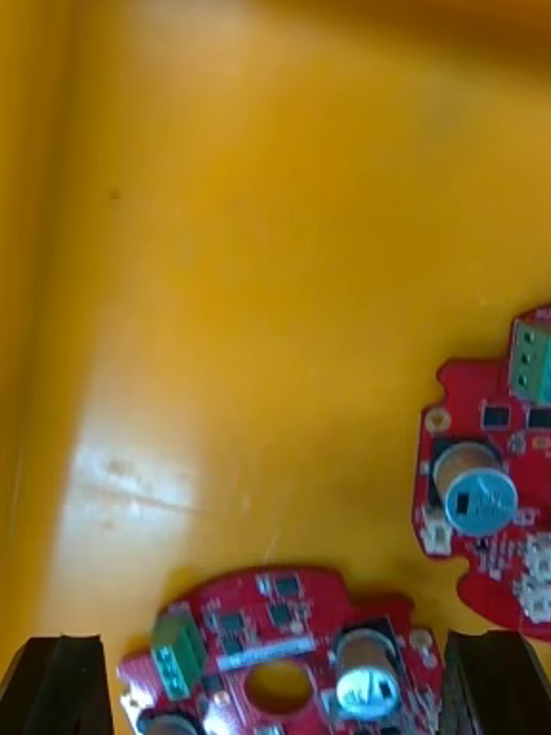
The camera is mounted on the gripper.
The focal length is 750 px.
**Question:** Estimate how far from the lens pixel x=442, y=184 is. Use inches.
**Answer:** 6.3 inches

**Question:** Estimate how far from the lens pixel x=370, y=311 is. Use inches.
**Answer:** 6.8 inches

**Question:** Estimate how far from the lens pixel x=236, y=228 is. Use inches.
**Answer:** 6.5 inches

